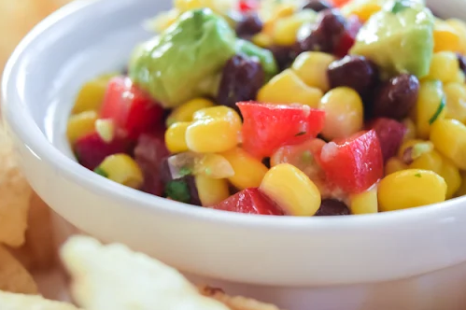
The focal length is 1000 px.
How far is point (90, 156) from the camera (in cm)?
17.6
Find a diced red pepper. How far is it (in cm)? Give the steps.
Location: (277, 126)
Endpoints: (242, 130), (323, 120)
Apparent size = sqrt((323 - 242)**2 + (130 - 120)**2) = 82 px
Real size ~ 1.3 cm
Depth = focal length * real size / apparent size = 1000 * 1.3 / 82 = 15.9 cm
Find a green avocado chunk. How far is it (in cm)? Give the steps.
Location: (184, 58)
Endpoints: (143, 89), (228, 25)
Apparent size = sqrt((228 - 143)**2 + (89 - 25)**2) = 106 px
Real size ~ 1.9 cm
Depth = focal length * real size / apparent size = 1000 * 1.9 / 106 = 17.9 cm
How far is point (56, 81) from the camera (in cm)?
19.4
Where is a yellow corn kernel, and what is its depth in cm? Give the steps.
Location: (410, 190)
Endpoints: (377, 194), (445, 184)
Apparent size = sqrt((445 - 377)**2 + (194 - 184)**2) = 69 px
Real size ~ 1.1 cm
Depth = focal length * real size / apparent size = 1000 * 1.1 / 69 = 15.9 cm
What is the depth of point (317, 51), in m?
0.180
